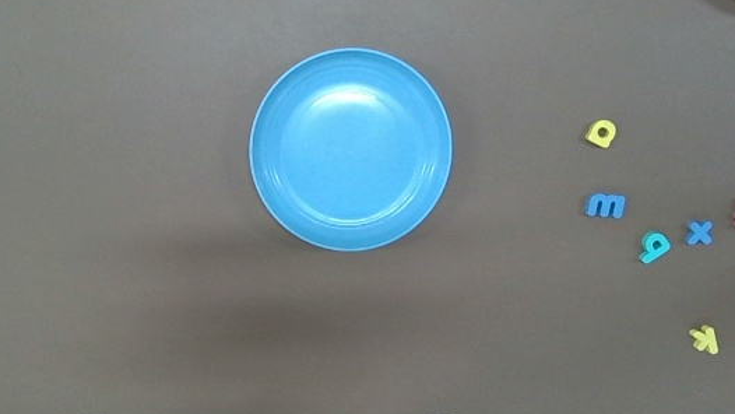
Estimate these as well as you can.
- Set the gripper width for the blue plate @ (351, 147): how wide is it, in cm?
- Something like 20.0 centimetres.
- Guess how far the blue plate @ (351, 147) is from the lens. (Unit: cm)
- I'd estimate 54.1 centimetres.
